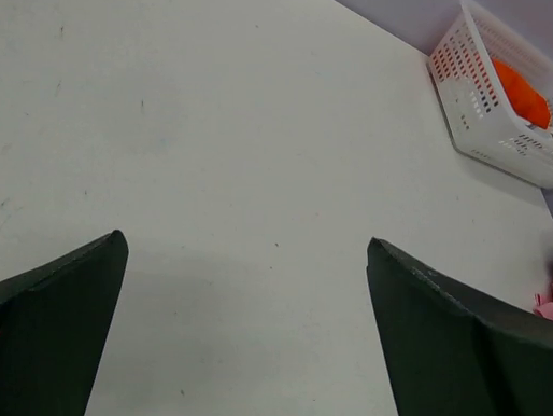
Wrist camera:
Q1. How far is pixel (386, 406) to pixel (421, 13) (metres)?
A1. 0.59

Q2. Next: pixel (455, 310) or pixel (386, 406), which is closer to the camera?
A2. pixel (455, 310)

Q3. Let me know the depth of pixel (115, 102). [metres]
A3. 0.33

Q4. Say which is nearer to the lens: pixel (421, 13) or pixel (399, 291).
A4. pixel (399, 291)

